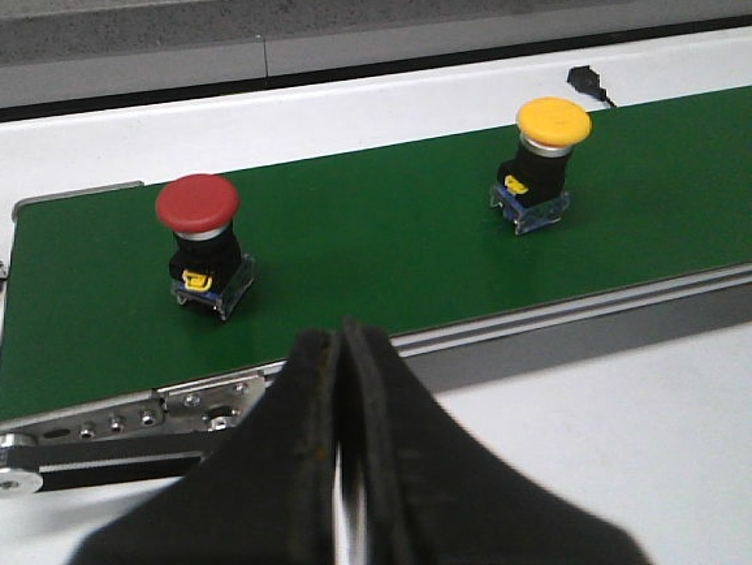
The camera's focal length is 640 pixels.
### If I crop a thin strip at a time from the right side, which of the red button located at (x=195, y=203) or the yellow button located at (x=550, y=121) stays in the picture longer?
the red button

### Sliding the green conveyor belt located at (x=385, y=236) away from the red button located at (x=195, y=203)? Push it right or left, as the camera sees it?
right

### With x increasing to the right across the image, is the x-coordinate of the yellow button located at (x=550, y=121) greater than that of the green conveyor belt located at (x=385, y=236)?
yes

